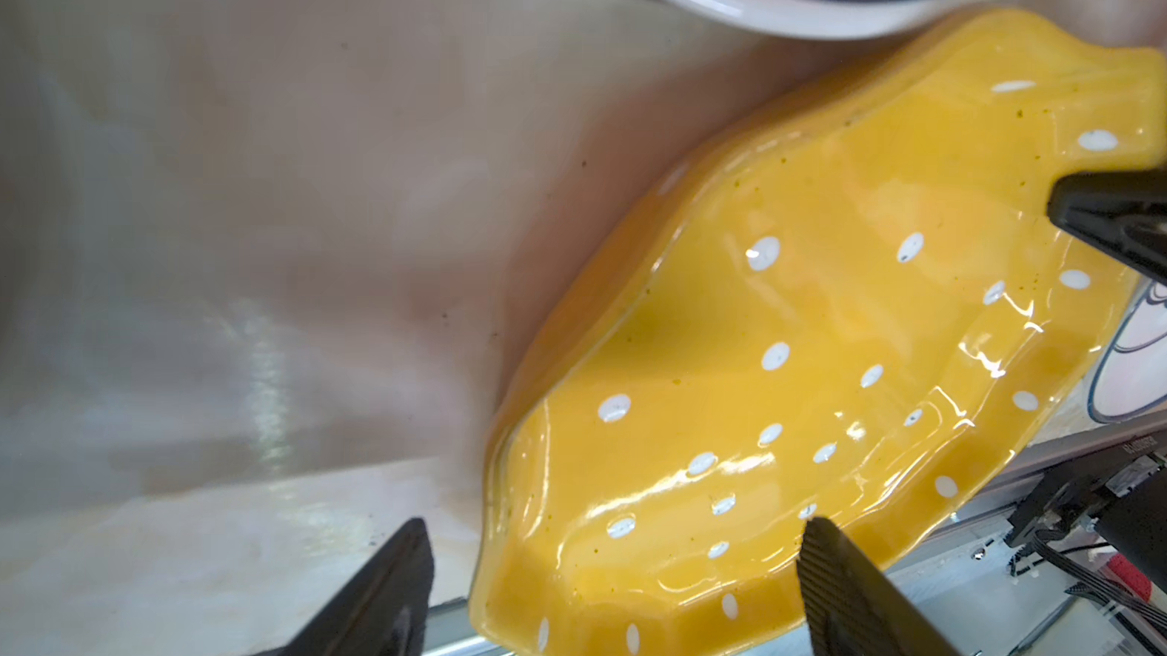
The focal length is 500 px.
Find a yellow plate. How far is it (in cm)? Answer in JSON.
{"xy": [834, 320], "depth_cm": 12.8}
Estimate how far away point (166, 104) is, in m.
0.063
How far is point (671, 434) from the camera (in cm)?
12.5
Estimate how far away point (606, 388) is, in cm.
11.0
